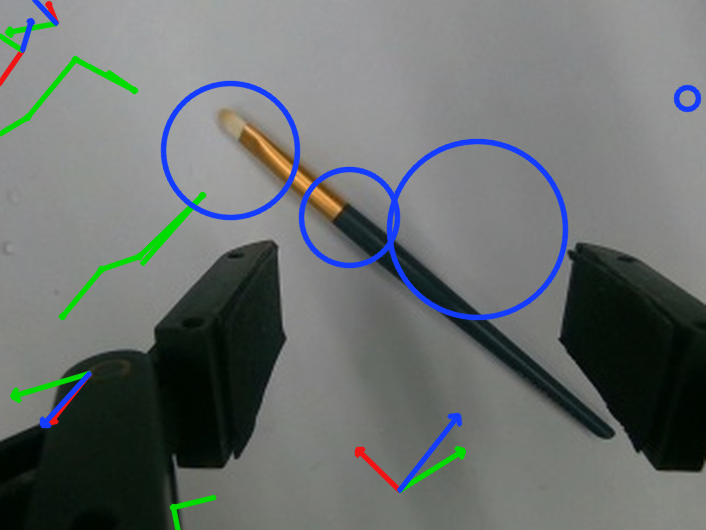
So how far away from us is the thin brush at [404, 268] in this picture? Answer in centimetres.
13.8cm

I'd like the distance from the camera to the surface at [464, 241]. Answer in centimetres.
14.4cm

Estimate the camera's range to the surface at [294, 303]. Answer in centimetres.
14.6cm

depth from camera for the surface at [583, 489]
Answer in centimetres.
15.3cm

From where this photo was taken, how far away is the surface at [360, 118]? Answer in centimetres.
14.0cm

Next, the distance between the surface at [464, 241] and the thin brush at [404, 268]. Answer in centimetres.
2.2cm

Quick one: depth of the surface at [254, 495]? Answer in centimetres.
15.3cm

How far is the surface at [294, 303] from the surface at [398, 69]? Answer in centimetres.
7.5cm

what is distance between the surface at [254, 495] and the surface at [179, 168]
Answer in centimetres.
10.2cm

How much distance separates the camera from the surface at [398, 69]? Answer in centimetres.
13.9cm

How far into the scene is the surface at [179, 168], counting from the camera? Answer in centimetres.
14.1cm

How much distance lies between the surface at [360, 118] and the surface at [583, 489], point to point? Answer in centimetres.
13.9cm

